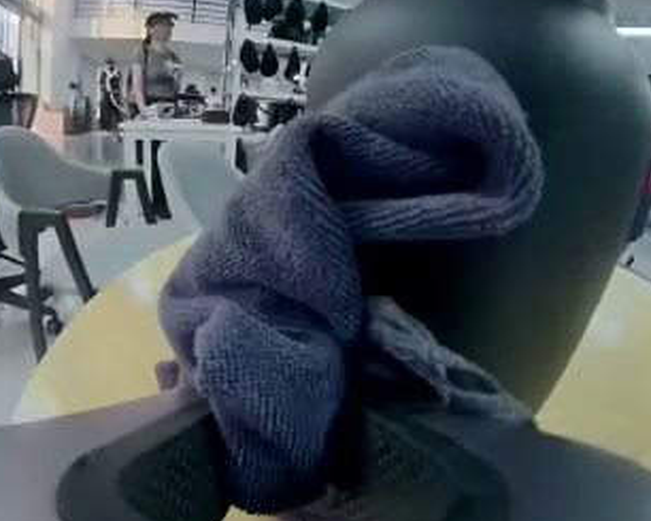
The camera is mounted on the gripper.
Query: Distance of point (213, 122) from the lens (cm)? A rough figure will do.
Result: roughly 182 cm
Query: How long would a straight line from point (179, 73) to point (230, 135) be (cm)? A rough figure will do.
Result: roughly 100 cm
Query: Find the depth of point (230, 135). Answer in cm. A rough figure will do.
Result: roughly 151 cm
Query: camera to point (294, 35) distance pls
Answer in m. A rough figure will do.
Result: roughly 2.31 m
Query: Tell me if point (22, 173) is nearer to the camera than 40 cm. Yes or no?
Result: no
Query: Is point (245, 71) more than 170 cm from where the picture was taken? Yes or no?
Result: yes
